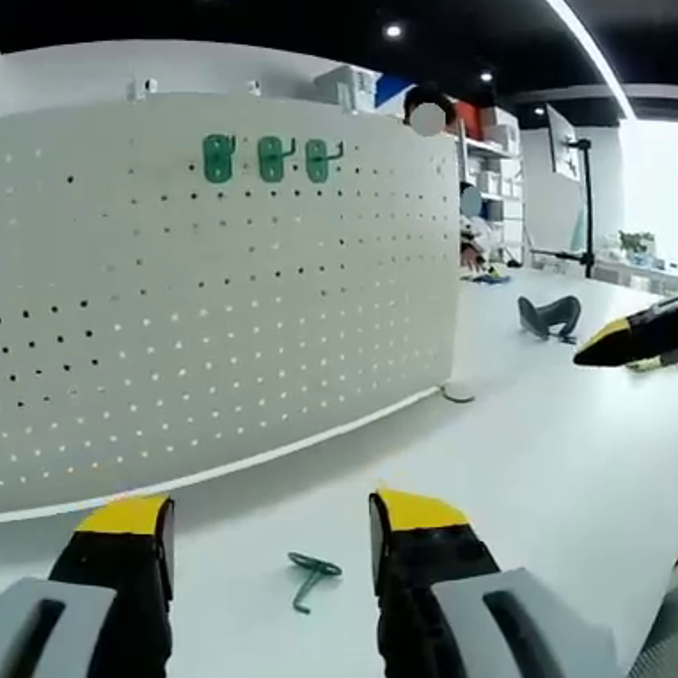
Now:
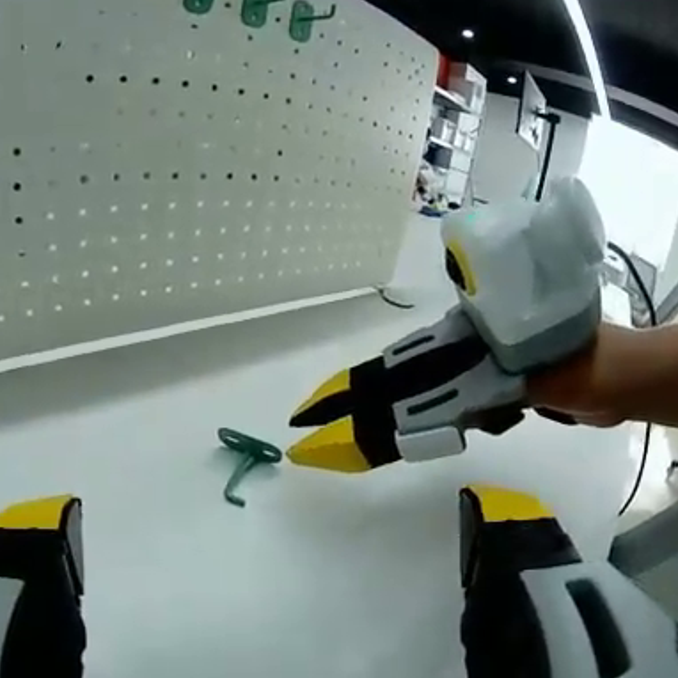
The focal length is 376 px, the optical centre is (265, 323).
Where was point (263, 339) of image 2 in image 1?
[329, 462]
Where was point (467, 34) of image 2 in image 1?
[486, 78]
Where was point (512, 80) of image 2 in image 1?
[538, 112]
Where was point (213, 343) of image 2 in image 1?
[284, 471]
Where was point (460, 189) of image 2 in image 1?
[518, 238]
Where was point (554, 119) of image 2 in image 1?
[585, 145]
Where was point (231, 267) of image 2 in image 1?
[293, 401]
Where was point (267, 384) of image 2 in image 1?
[331, 506]
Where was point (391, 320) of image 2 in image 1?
[450, 418]
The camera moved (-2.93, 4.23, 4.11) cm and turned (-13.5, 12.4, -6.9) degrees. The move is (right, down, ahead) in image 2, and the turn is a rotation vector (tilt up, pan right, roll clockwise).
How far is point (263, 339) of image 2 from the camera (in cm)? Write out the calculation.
Same point in image 1: (329, 462)
Lens distortion: too large to triangulate
Estimated depth ≈ 37.5 cm
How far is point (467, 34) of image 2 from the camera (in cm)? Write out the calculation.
Same point in image 1: (486, 78)
Lens distortion: too large to triangulate
Estimated depth ≈ 292.0 cm
